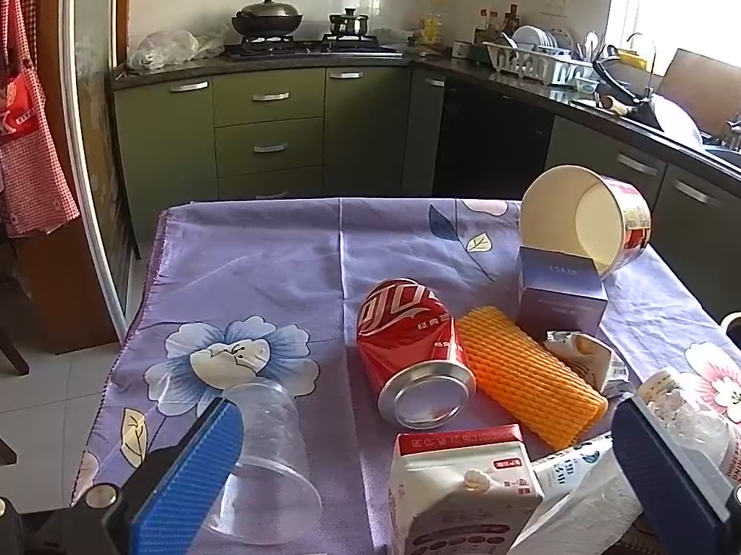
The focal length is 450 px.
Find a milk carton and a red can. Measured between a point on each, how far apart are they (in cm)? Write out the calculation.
Milk carton: pixel (463, 493), depth ≈ 14.0 cm
Red can: pixel (407, 336), depth ≈ 30.9 cm
Difference in the image plane ≈ 4.2 cm
Depth difference = 30.9 - 14.0 = 16.9 cm
Total distance = √(difference in the image plane² + depth difference²) = √(4.2² + 16.9²) = 17.4 cm
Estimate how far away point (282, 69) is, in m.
1.563
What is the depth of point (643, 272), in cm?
52.1
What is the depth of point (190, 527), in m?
0.075
